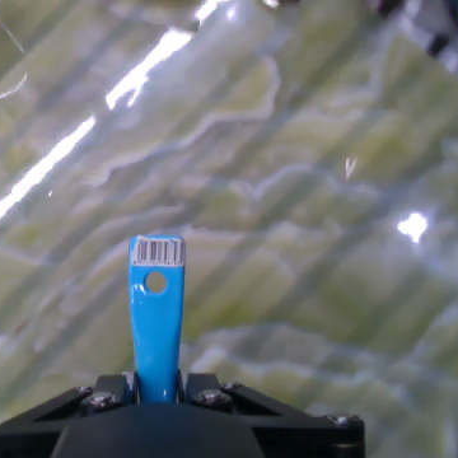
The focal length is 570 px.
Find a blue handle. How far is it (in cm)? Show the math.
Position in the image: (157, 249)
Edge pixels: (130, 318), (181, 318)
Size in the image = 181 - 130 = 51 px
Physical size ≈ 1.4 cm
Distance = focal length * physical size / size in the image = 570 * 1.4 / 51 = 15.6 cm
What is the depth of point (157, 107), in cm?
36.8
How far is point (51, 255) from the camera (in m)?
0.357
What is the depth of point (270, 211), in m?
0.346
